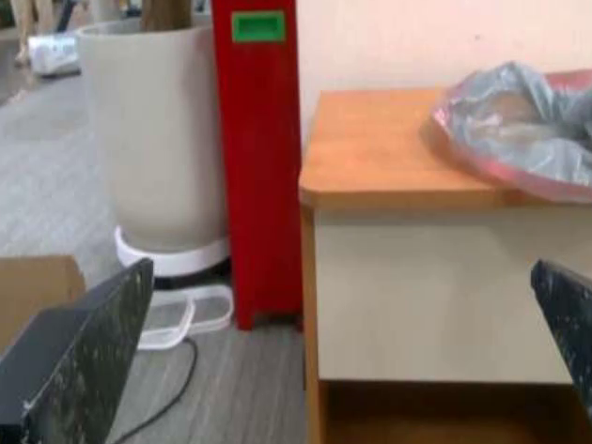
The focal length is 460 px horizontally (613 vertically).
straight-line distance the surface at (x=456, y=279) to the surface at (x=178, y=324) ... 75.7 centimeters
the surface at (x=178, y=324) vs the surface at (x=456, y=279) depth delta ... 61.7 centimeters
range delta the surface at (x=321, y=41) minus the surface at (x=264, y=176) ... -22.2 centimeters
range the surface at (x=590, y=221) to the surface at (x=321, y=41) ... 44.1 centimeters
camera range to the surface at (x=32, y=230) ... 150.7 centimeters
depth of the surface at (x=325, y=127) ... 54.8 centimeters
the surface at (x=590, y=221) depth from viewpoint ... 38.2 centimeters
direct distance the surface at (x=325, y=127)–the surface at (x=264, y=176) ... 39.9 centimeters
